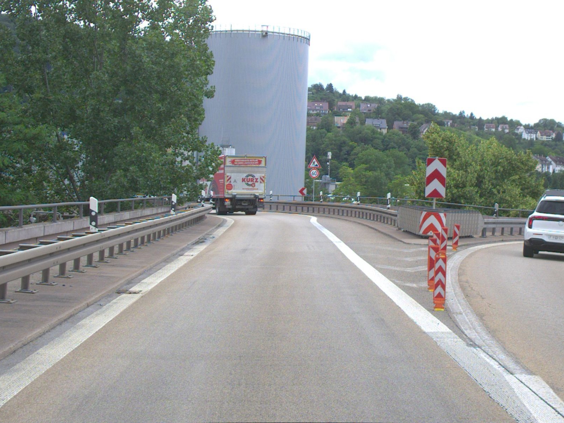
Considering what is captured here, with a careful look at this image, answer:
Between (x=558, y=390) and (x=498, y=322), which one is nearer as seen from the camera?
(x=558, y=390)

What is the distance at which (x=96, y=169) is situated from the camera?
44738 millimetres

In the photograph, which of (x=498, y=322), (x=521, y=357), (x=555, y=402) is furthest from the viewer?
(x=498, y=322)

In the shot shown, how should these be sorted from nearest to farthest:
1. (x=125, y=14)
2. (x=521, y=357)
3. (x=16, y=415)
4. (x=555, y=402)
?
(x=16, y=415) < (x=555, y=402) < (x=521, y=357) < (x=125, y=14)

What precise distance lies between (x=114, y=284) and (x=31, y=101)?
2771 centimetres

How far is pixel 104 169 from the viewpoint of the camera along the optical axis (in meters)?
44.9

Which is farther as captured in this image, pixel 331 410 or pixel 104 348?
pixel 104 348

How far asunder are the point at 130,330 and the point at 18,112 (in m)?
31.8

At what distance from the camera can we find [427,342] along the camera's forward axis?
12113mm

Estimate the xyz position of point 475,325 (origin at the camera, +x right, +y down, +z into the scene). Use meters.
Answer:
(2.22, 1.30, 13.81)

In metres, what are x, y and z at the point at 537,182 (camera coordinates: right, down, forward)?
(13.35, -1.52, 63.15)

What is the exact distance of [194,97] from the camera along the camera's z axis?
4550 centimetres

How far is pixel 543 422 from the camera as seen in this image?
26.6 ft

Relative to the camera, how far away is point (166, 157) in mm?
43657

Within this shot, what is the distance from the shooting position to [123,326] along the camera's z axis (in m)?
13.1

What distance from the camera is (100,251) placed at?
18568 millimetres

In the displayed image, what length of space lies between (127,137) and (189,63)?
11.6 feet

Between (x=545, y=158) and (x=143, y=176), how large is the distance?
27529 mm

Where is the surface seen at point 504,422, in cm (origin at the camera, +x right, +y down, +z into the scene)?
(148, 139, 802)

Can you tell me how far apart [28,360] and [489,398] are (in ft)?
13.1

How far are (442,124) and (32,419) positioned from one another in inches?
2260

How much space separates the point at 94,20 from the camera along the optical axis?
46961 millimetres

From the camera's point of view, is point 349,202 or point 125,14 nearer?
point 125,14
